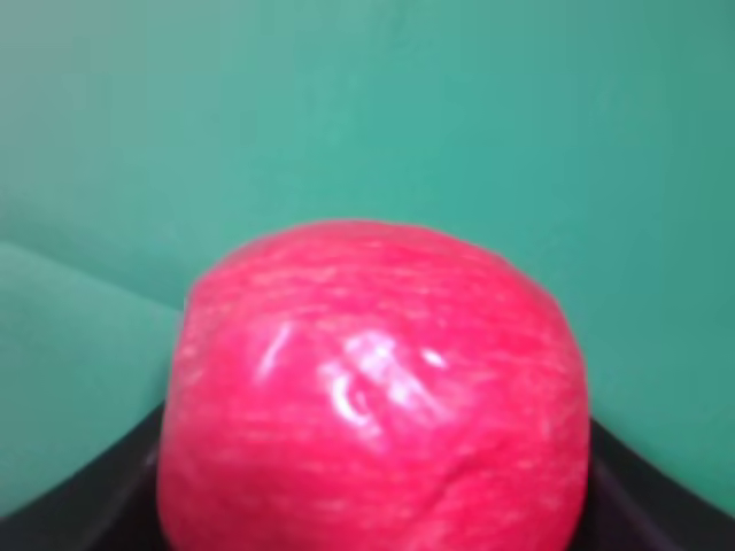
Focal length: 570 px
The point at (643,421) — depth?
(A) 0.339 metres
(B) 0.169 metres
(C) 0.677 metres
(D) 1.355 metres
B
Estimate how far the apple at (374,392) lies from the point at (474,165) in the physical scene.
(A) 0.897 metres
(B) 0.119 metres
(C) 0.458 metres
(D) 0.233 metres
B
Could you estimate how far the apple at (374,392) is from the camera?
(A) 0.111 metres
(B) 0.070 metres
B
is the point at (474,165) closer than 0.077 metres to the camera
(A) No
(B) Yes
A
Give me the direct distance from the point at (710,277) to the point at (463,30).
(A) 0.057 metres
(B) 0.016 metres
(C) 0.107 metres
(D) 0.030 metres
C
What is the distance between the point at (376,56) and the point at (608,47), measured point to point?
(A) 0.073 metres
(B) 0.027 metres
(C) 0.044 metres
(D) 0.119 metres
A
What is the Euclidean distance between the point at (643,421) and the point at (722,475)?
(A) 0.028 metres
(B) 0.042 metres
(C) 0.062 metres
A
